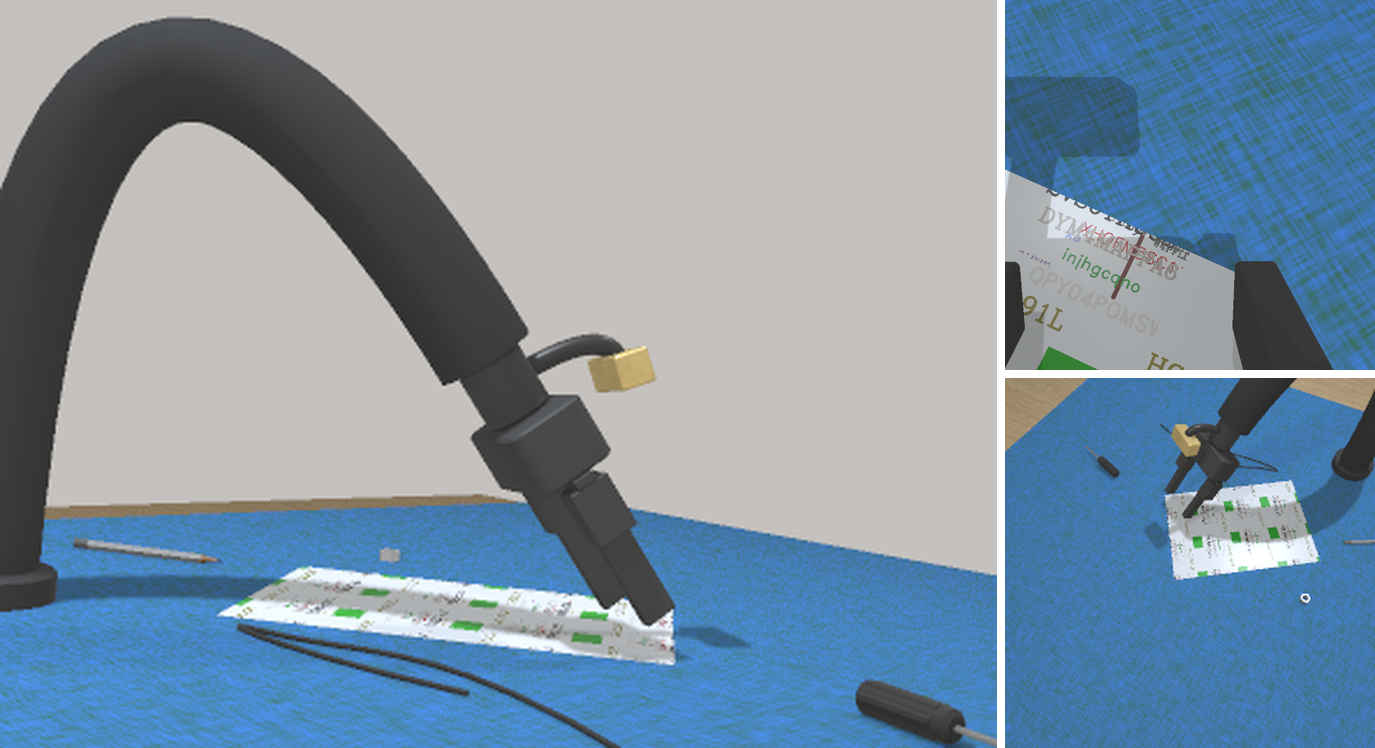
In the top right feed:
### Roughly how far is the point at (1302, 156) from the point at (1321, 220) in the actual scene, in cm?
Just about 2.6 cm.

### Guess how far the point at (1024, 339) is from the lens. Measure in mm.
Roughly 155 mm from the viewpoint.

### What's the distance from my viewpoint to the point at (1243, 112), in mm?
195 mm.

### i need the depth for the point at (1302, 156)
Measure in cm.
The camera is 19.1 cm from the point at (1302, 156).

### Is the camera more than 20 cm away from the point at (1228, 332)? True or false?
False.

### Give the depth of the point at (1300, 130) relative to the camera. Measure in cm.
It's roughly 19.5 cm from the lens.

